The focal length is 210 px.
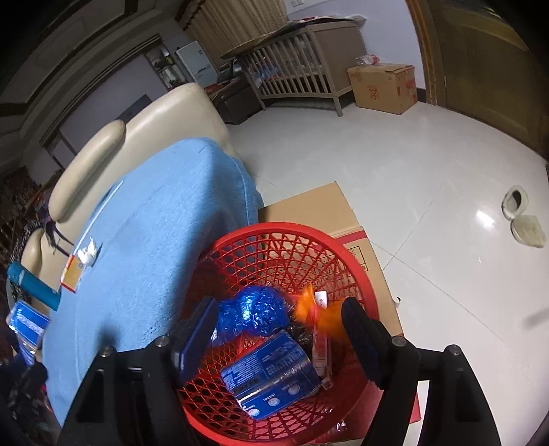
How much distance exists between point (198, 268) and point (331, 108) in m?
1.970

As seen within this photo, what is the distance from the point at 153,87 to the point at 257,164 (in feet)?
12.723

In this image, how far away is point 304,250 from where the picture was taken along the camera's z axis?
0.787 feet

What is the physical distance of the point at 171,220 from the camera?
256 mm

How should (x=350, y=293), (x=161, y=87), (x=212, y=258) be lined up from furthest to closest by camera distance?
(x=161, y=87) → (x=212, y=258) → (x=350, y=293)

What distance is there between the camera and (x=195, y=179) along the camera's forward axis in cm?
29.7

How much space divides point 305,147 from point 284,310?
1.393 meters

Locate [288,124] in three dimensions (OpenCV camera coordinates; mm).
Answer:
(105, -1092, 1753)

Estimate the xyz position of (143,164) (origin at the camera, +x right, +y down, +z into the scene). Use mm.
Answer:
(-493, -287, 629)

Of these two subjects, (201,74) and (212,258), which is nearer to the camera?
(212,258)

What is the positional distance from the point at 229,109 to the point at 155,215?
97.22 inches

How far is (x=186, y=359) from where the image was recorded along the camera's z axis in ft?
0.222

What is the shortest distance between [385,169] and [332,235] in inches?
34.79

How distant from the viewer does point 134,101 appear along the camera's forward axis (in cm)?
288.6

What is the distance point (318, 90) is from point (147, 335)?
1.945m

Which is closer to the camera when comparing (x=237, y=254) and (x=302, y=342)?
(x=302, y=342)

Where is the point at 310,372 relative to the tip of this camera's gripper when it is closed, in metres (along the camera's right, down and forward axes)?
(0.031, 0.092, 0.049)

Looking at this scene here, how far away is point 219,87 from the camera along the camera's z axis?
8.929 ft

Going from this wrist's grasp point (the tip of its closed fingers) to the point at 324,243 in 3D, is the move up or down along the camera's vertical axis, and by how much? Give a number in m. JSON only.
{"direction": "up", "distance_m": 0.035}

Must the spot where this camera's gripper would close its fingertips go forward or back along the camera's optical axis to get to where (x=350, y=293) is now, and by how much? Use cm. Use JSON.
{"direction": "forward", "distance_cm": 6.9}

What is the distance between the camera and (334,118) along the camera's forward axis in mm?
1520

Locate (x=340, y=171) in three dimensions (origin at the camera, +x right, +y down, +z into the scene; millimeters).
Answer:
(359, -403, 1119)

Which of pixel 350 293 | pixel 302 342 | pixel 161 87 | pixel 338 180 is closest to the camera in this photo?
pixel 350 293

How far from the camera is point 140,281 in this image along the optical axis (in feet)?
0.692

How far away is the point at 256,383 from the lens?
0.182 metres

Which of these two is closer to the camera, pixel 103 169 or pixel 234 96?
pixel 103 169

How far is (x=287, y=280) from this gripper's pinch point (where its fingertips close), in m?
0.178
